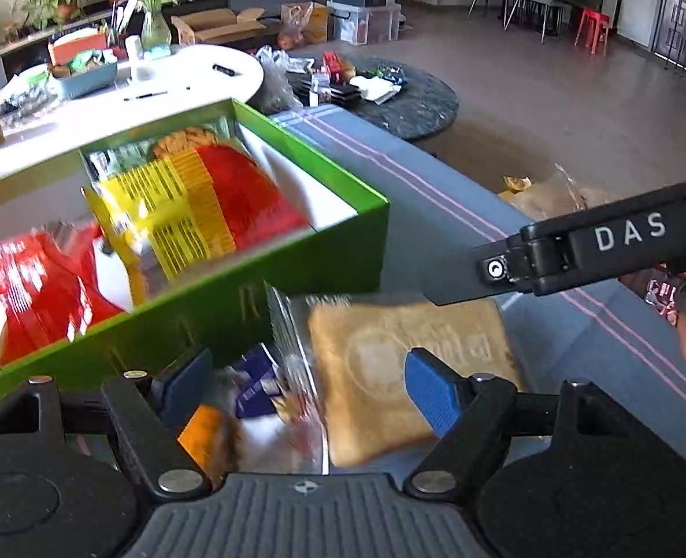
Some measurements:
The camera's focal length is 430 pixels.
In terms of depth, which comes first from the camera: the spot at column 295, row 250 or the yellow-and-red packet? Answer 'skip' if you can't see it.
The spot at column 295, row 250.
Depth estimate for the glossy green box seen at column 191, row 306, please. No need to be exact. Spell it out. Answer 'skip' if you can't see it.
Seven inches.
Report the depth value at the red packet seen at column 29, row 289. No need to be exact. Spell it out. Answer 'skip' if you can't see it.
Seven inches.
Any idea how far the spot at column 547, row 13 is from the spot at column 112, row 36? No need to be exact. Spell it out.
One hundred fifty-two inches.
